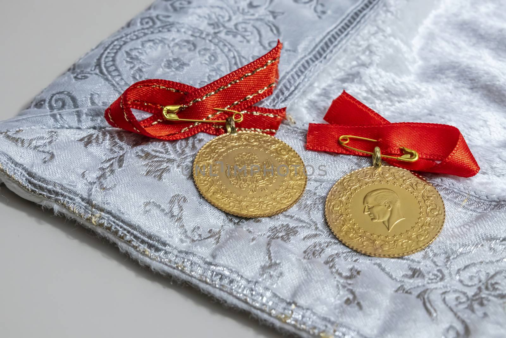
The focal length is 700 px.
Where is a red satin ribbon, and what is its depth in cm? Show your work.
Location: (202, 103)
Opposite edges: (105, 117), (272, 91)
Size in the image = √((272 - 105)² + (117 - 91)²) = 169 px
True size ≈ 3.4 cm
Depth = focal length × true size / size in the image = 700 × 3.4 / 169 = 14.1 cm
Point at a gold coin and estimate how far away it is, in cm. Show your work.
Location: (384, 212)
Opposite edges: (325, 206), (444, 218)
Size in the image = √((444 - 325)² + (218 - 206)²) = 120 px
True size ≈ 2.2 cm
Depth = focal length × true size / size in the image = 700 × 2.2 / 120 = 12.8 cm
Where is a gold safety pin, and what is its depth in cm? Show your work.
Location: (175, 108)
Opposite edges: (162, 112), (242, 117)
Size in the image = √((242 - 162)² + (117 - 112)²) = 80 px
True size ≈ 1.6 cm
Depth = focal length × true size / size in the image = 700 × 1.6 / 80 = 14.0 cm
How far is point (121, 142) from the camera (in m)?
0.138
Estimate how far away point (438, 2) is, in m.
0.180
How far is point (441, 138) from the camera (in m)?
0.134
